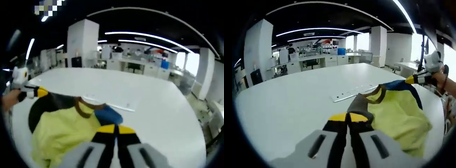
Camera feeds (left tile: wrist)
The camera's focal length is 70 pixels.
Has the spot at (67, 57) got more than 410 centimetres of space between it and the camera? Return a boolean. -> False
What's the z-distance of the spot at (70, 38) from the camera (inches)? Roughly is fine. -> I'd say 80 inches.
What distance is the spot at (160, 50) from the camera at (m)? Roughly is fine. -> I'd say 4.51 metres.
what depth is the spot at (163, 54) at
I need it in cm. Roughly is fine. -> Looks like 378 centimetres.
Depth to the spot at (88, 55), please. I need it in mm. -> 2511 millimetres or so.
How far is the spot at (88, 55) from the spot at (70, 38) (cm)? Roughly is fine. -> About 121 centimetres, straight-line.
